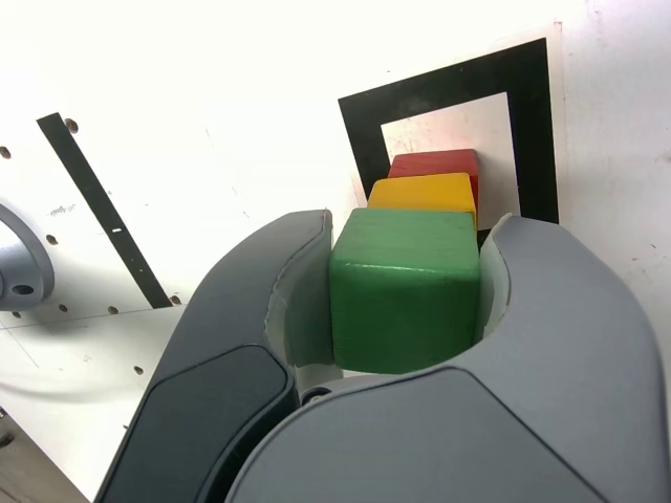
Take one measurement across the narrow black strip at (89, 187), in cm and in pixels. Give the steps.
Physical span ≈ 14.9 cm
Opposite edges: (47, 117), (161, 307)
Span in the image = sqrt((161 - 47)^2 + (307 - 117)^2) = 222 px
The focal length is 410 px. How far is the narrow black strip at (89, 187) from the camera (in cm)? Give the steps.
Depth = focal length * physical span / span in the image = 410 * 14.9 / 222 = 27.5 cm
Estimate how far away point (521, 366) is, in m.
0.06
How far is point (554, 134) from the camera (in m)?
0.20
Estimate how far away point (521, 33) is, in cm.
17.9
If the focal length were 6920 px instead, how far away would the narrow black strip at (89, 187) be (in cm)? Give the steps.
Depth = focal length * physical span / span in the image = 6920 * 14.9 / 222 = 464.5 cm
